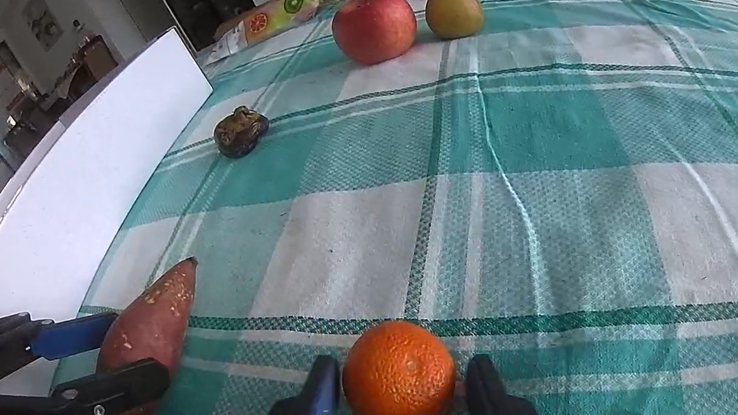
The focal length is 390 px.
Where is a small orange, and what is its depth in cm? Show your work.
Pixel: (400, 372)
Endpoints: (342, 376), (454, 376)
Apparent size = 454 - 342 = 112 px
True size ≈ 3.3 cm
Depth = focal length * true size / apparent size = 390 * 3.3 / 112 = 11.5 cm
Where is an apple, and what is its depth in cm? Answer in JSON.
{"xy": [375, 25], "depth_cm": 25.3}
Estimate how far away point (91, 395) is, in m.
0.108
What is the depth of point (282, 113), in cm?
28.6
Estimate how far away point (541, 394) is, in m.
0.113
